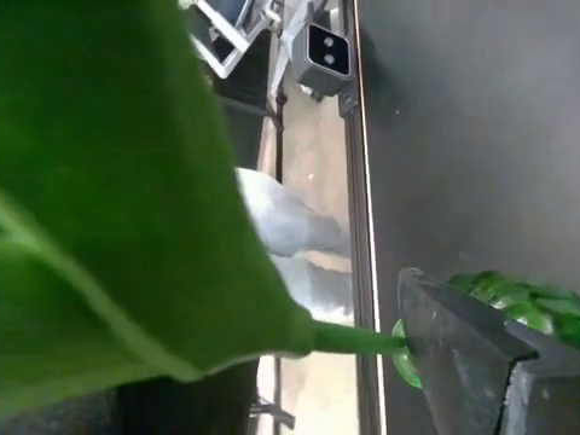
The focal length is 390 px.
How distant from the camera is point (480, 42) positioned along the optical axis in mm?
242

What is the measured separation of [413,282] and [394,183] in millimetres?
202

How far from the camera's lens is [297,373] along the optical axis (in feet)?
5.757

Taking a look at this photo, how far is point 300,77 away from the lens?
0.333 m

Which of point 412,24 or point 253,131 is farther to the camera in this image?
point 253,131

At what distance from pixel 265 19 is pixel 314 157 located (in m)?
0.698

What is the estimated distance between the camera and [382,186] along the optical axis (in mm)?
295

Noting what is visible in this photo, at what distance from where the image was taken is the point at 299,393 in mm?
1718

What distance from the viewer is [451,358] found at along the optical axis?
2.98 inches

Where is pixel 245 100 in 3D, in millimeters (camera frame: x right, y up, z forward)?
(-278, 740, 2492)

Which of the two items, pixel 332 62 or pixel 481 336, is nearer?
pixel 481 336

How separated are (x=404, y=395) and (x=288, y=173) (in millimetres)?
2015

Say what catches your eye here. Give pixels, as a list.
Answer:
- broad leaf [91,206]
- green vase [525,307]

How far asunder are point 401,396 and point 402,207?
12.5cm

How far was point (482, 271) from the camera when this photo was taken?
0.704ft

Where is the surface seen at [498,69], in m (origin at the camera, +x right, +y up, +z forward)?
(0.124, 0.088, 0.228)

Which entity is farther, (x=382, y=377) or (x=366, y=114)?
(x=366, y=114)

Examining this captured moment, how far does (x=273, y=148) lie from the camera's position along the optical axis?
243.1 cm
